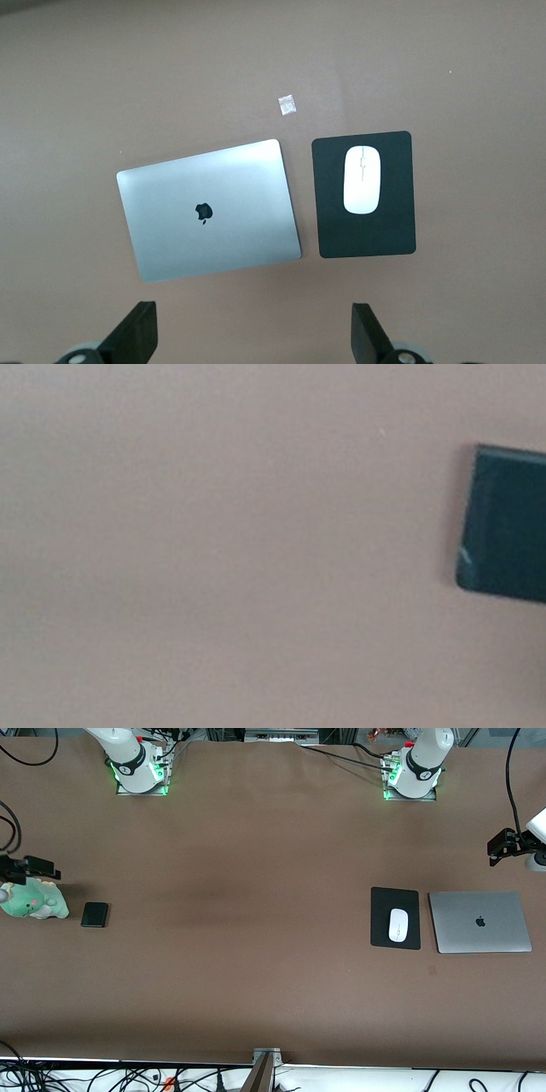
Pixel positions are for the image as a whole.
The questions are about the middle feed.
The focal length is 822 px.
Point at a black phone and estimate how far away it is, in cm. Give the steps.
Location: (529, 523)
Opposite edges: (516, 598), (540, 453)
Size in the image = sqrt((540 - 516)**2 + (598 - 453)**2) = 147 px
Real size ~ 8.6 cm
Distance from the camera = focal length * real size / size in the image = 822 * 8.6 / 147 = 48.1 cm
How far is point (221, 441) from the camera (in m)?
0.486
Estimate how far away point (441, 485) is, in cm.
47.3
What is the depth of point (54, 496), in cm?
51.4
